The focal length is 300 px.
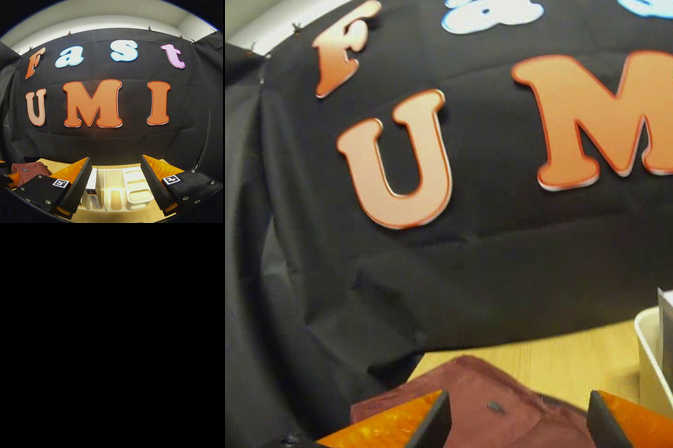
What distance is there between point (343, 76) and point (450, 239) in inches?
22.59

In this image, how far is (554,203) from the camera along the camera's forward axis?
559 mm

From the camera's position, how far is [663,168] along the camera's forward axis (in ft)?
1.469

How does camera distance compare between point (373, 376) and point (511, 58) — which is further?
point (373, 376)

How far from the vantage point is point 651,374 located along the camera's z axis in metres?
0.268

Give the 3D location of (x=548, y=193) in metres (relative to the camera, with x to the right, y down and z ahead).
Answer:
(0.194, -0.073, 0.555)

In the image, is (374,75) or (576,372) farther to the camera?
(374,75)

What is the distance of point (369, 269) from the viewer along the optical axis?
2.295ft

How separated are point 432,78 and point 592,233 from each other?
0.515m

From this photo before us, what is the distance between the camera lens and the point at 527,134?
21.46 inches

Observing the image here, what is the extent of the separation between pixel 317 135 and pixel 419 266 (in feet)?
1.571

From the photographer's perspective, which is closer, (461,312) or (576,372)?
(576,372)

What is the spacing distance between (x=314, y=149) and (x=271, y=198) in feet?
0.602

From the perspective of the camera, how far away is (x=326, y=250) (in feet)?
2.337

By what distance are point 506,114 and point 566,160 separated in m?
0.159

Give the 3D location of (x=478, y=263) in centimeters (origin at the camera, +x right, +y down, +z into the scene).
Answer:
(6.3, 9.7, 63.7)

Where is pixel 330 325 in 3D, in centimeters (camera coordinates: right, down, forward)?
(-31.4, 27.5, 66.9)

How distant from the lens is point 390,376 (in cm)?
68.0

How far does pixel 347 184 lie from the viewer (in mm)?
691

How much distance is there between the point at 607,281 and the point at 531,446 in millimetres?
430

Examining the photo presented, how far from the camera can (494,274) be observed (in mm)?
634
